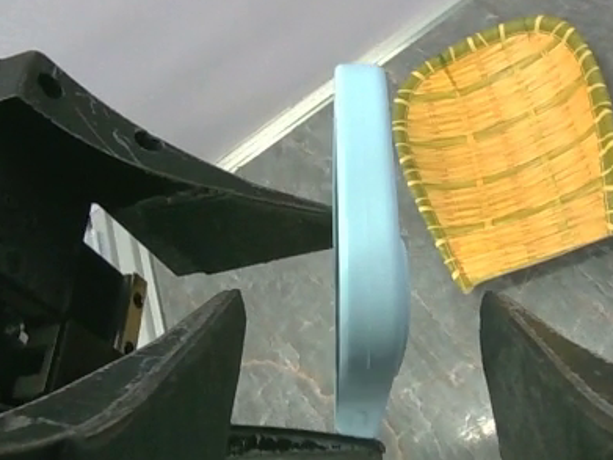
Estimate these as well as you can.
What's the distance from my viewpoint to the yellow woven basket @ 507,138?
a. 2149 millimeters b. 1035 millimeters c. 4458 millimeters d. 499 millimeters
d
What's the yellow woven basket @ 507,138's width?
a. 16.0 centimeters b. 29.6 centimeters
a
